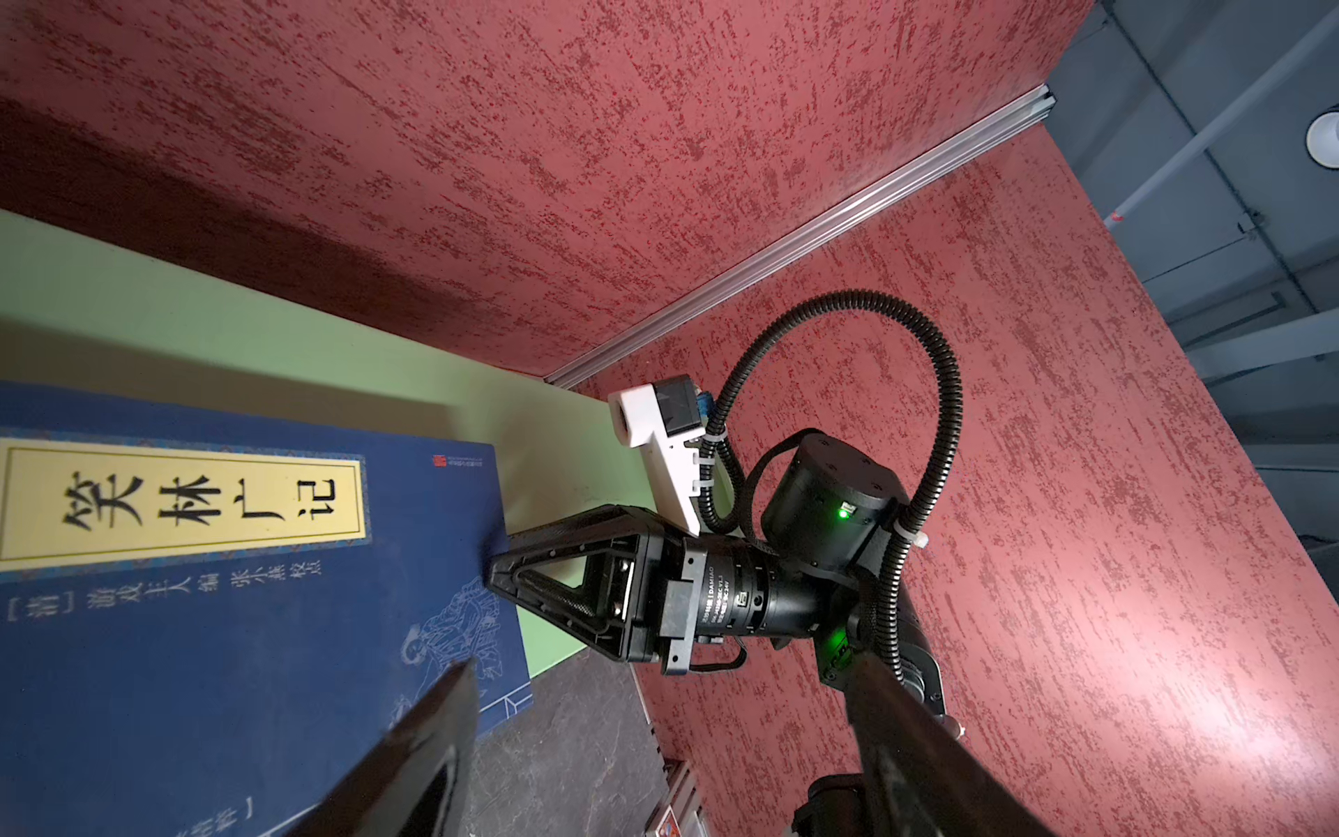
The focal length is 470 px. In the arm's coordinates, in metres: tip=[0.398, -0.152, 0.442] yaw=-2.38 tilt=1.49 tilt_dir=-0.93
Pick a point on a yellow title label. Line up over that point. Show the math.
Yellow title label: pixel (132, 503)
Where the gripper would land: (269, 815)
Offset right in the image ≈ -0.080 m
Offset up in the image ≈ 0.047 m
Image right, in the arm's axes = (cos(yaw), sin(yaw)) = (cos(-2.38), sin(-2.38)) = (-0.724, -0.690)
Image up, in the arm's axes = (-sin(yaw), cos(yaw)) = (0.690, -0.724)
Move = offset right · image right + offset up · image up = -0.080 · (-0.724, -0.690) + 0.047 · (0.690, -0.724) = (0.090, 0.021) m
Target = tip + move = (0.398, -0.152) + (0.090, 0.021) = (0.488, -0.131) m
Distance to move = √(0.090² + 0.021²) = 0.092 m
Already lined up (within 0.02 m)? 0.092 ≥ 0.02, so no
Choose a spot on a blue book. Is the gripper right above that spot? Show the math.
Blue book: pixel (244, 594)
Where the gripper would land: (269, 815)
Offset right in the image ≈ -0.042 m
Offset up in the image ≈ 0.043 m
Image right, in the arm's axes = (cos(yaw), sin(yaw)) = (cos(-2.38), sin(-2.38)) = (-0.724, -0.690)
Image up, in the arm's axes = (-sin(yaw), cos(yaw)) = (0.690, -0.724)
Move = offset right · image right + offset up · image up = -0.042 · (-0.724, -0.690) + 0.043 · (0.690, -0.724) = (0.060, -0.002) m
Target = tip + move = (0.398, -0.152) + (0.060, -0.002) = (0.458, -0.154) m
Distance to move = √(0.060² + (-0.002)²) = 0.060 m
Lined up (within 0.02 m)? 0.060 ≥ 0.02, so no
